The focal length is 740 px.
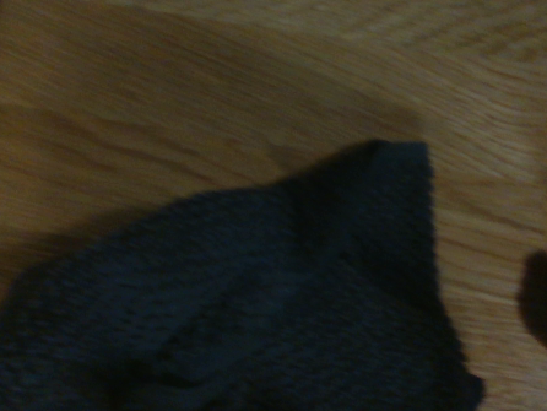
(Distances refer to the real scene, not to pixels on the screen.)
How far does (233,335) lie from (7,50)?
0.152m

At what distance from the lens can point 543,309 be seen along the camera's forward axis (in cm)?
28.5

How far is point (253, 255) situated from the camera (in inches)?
10.78

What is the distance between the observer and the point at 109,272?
25.7 cm

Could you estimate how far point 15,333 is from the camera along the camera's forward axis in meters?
0.247

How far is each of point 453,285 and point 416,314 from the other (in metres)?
0.020

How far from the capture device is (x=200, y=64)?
309 millimetres

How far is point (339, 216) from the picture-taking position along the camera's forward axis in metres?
0.284

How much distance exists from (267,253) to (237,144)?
0.168 feet

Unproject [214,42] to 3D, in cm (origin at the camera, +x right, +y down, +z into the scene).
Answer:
(-2.5, -6.9, 31.1)

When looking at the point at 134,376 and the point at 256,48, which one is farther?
the point at 256,48

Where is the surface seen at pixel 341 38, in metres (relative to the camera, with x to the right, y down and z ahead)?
(0.029, -0.070, 0.311)

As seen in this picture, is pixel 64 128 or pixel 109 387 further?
pixel 64 128

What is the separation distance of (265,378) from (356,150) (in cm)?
9.7

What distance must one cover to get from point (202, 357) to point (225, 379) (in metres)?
0.012

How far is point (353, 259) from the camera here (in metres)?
0.285

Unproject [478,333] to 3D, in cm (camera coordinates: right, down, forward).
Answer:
(7.8, 4.8, 28.4)

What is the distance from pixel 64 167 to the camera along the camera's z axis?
0.980 feet

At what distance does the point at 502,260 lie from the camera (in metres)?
0.289

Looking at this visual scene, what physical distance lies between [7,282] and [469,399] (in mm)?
179

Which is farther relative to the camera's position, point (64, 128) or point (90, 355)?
point (64, 128)
